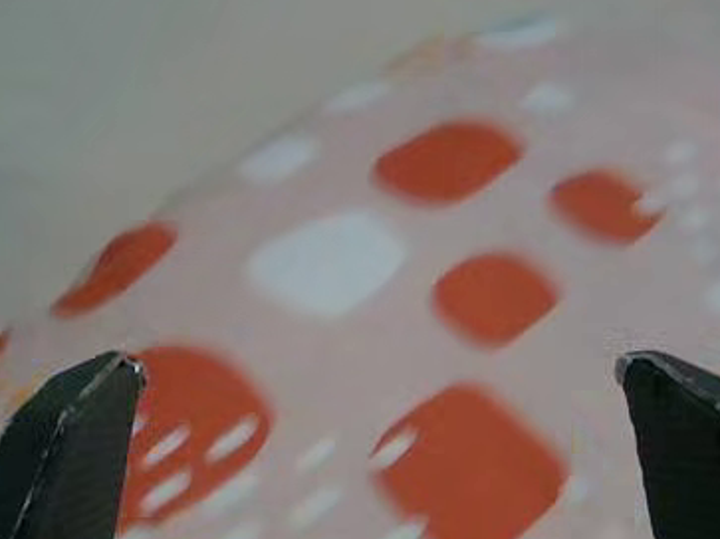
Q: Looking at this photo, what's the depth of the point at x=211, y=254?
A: 31.1 cm
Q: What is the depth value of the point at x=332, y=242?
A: 30.9 cm
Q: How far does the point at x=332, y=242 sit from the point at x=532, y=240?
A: 7.8 cm
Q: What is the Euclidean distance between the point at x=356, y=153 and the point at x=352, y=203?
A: 3.7 cm
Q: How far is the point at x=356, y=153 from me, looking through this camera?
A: 35.3 cm
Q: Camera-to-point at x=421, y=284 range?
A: 29.5 cm
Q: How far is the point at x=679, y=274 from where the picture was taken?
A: 31.4 cm
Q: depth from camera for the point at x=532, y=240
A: 31.6 cm
